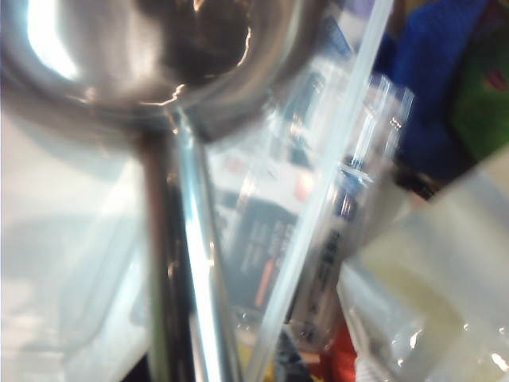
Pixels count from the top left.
Query: Does the metal ice scoop at x=152, y=79 lie left or right of the jaws?
Result: Left.
Query: What vertical correction in the tool frame aligns the tool tip with the metal ice scoop at x=152, y=79? A rough figure will do.
Result: Up 40 mm.
Query: I need the approach-axis distance from the fingertips to the metal ice scoop at x=152, y=79. A rough figure will do.
Result: 96 mm.
